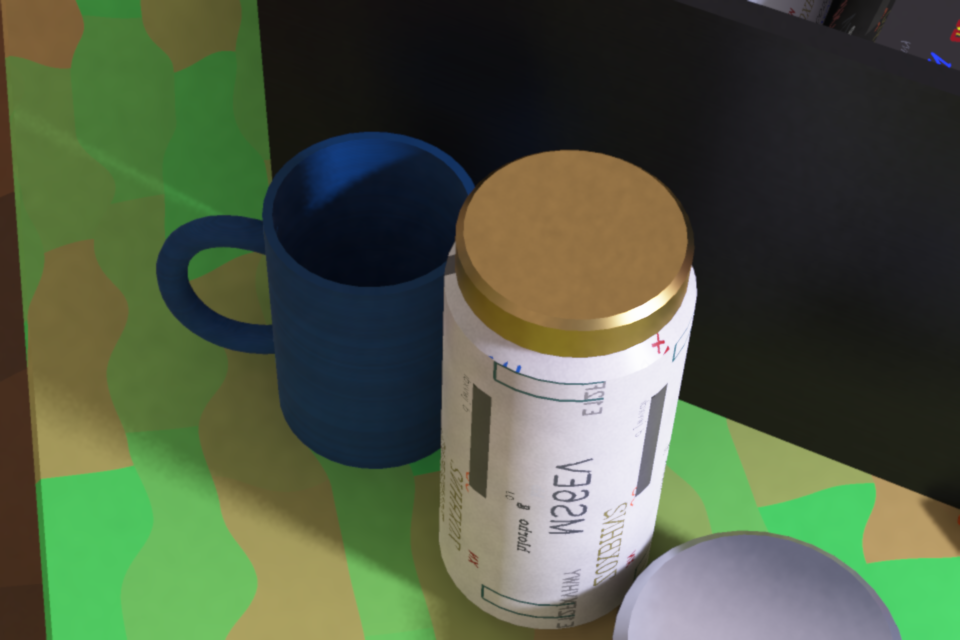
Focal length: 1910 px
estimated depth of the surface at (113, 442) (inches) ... 24.6
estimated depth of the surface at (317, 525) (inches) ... 23.9
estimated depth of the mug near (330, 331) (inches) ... 22.4
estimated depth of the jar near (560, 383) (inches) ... 19.0
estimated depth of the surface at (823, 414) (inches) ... 24.2
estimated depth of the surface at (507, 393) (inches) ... 19.4
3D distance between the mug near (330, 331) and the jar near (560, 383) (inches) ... 4.3
